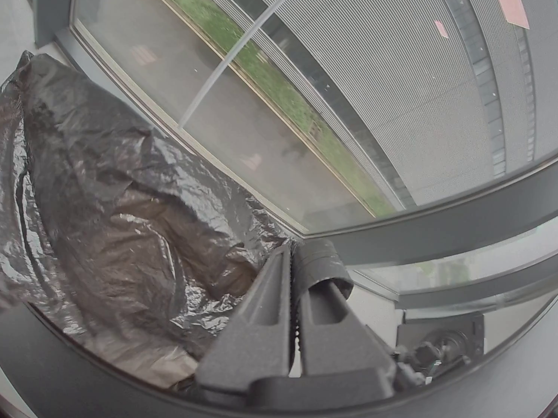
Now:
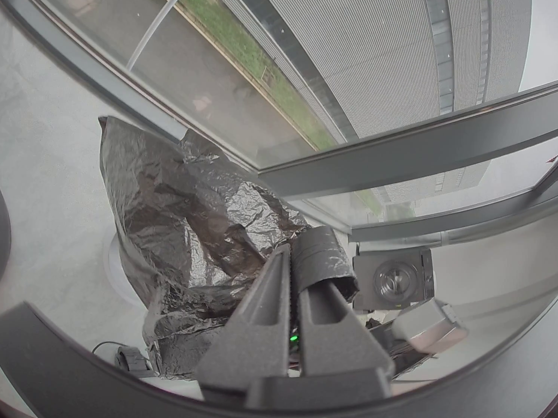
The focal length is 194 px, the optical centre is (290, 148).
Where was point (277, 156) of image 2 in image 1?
[324, 224]
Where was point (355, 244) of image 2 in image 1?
[402, 311]
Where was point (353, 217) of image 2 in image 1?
[402, 281]
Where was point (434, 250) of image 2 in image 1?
[488, 315]
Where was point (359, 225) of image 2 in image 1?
[408, 290]
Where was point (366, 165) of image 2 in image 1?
[417, 238]
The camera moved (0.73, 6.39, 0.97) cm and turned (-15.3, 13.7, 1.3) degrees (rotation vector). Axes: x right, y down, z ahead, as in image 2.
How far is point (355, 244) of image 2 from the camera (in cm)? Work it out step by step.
Match in image 1: (402, 311)
Lens distortion: too large to triangulate
Depth: about 204.4 cm
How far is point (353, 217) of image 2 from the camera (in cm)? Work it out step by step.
Match in image 1: (402, 281)
Lens distortion: too large to triangulate
Depth: about 161.1 cm
